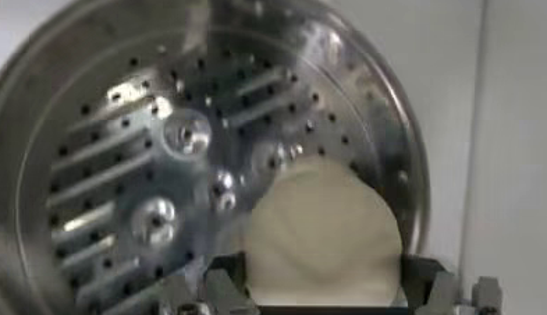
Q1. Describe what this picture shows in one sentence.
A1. A gripper's jaws are around a pale, rounded bun-like item over a round, shiny metal steamer tray with holes and slots, which sits on a light surface.

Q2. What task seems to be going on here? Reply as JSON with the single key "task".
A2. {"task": "using a gripper to pick up or place a pale bun-like item in a metal steamer tray"}

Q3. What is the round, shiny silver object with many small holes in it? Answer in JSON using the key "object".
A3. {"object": "metal steamer tray"}

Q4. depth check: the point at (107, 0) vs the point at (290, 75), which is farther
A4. the point at (290, 75)

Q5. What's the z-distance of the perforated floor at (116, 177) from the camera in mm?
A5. approx. 354mm

